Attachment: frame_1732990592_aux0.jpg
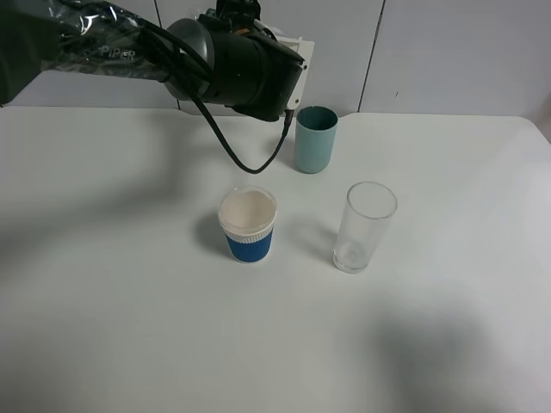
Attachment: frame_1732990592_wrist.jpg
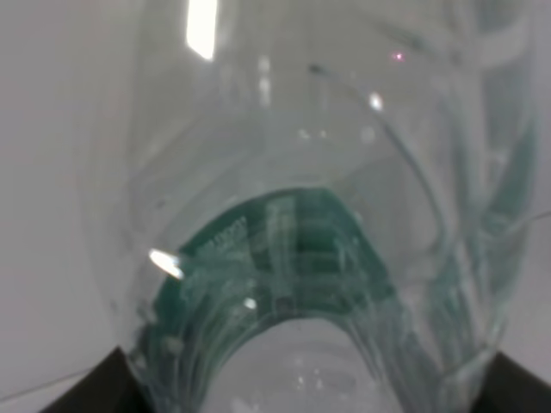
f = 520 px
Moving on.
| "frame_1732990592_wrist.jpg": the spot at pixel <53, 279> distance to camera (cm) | 26.8 |
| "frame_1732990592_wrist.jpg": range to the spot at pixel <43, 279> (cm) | 26.6 |
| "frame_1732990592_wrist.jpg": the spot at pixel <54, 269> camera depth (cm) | 26.7 |
